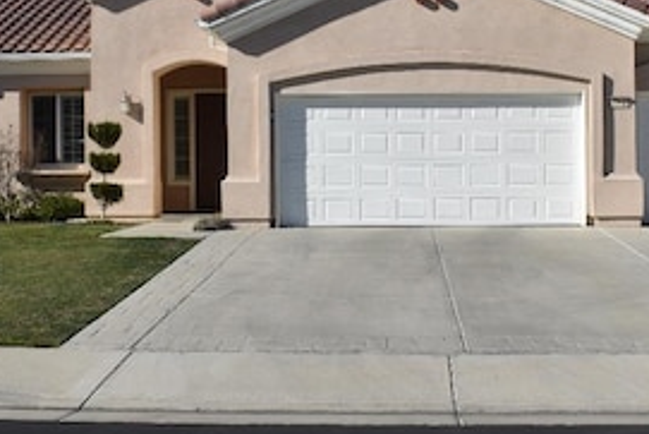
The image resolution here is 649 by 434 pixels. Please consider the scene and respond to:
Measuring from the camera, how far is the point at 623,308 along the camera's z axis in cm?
1192

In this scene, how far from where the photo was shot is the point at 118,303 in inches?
483

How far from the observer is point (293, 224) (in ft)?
59.2

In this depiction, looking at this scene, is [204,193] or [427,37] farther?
[204,193]

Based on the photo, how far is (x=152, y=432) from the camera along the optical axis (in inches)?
308

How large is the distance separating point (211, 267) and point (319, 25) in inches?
216

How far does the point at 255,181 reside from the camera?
17863 millimetres

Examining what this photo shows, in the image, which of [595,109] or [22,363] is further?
[595,109]

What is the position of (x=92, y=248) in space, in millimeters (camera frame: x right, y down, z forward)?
(-3498, 460, 16182)

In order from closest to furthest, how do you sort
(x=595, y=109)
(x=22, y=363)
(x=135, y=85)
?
(x=22, y=363) < (x=595, y=109) < (x=135, y=85)

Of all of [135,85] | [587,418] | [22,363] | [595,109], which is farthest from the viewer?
[135,85]

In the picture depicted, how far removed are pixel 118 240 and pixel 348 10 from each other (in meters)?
5.43

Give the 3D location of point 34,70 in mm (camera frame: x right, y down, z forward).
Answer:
(-5983, -3033, 22077)

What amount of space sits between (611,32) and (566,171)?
247 cm

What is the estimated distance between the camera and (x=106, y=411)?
335 inches

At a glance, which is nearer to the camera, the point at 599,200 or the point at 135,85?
the point at 599,200

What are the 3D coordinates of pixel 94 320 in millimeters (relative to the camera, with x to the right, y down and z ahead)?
(-2438, 1088, 11430)

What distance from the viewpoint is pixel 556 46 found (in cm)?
1770

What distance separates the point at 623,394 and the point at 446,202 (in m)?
9.27

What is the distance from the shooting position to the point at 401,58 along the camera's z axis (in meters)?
17.8

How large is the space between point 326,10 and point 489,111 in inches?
128

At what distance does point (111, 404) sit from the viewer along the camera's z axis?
8.65 m

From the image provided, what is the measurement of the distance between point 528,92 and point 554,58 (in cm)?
71
